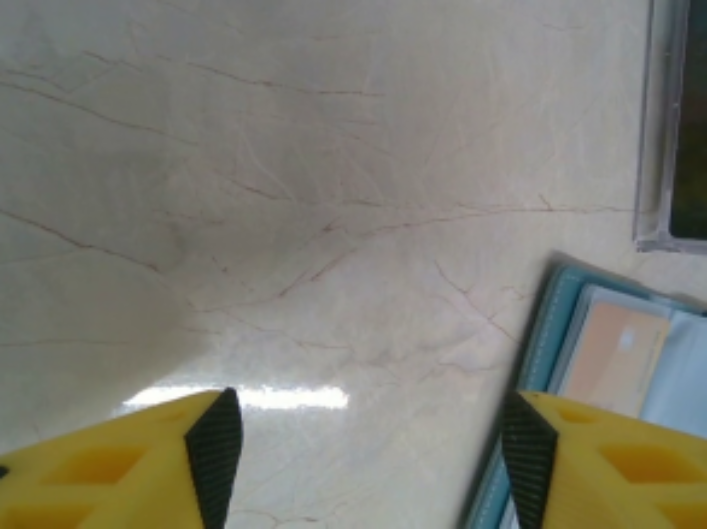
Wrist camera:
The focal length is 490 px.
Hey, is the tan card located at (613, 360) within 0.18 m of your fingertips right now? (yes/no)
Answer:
Yes
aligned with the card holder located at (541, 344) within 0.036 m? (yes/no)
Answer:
No
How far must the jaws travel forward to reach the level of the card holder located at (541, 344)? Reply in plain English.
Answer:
The card holder located at (541, 344) is 0.055 m ahead.
